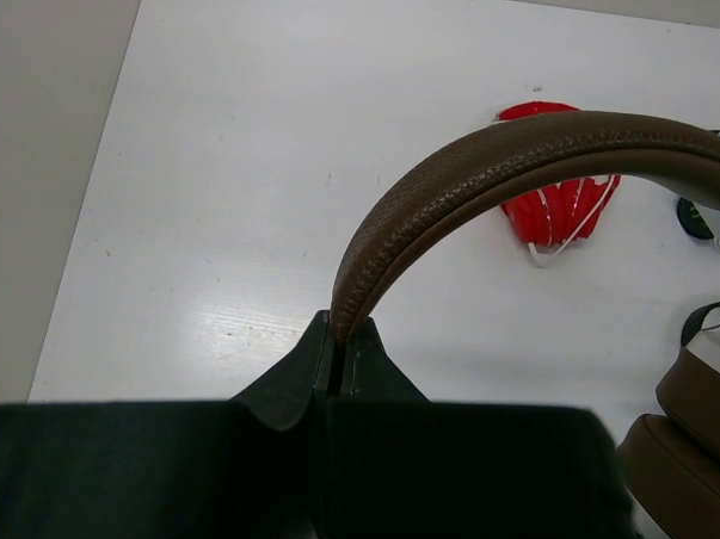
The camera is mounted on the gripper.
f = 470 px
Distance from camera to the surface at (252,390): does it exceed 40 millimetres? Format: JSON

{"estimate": true}

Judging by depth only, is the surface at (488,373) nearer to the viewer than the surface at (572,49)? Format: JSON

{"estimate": true}

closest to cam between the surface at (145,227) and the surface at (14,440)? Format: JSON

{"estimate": "surface at (14,440)"}

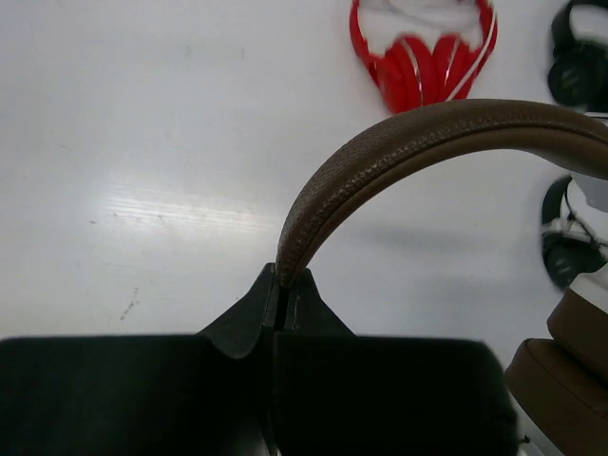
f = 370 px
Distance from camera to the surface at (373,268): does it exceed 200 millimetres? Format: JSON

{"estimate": true}

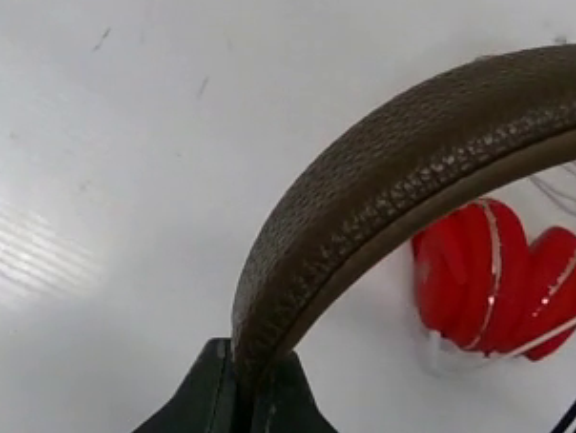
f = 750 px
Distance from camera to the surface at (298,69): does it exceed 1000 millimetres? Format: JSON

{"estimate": false}

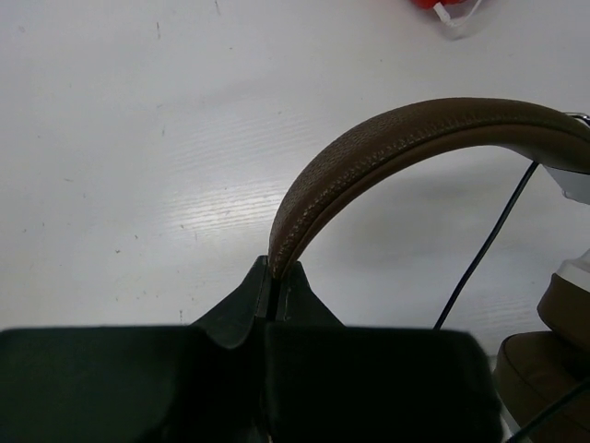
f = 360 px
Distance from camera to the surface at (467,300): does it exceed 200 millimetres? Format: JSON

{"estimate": true}

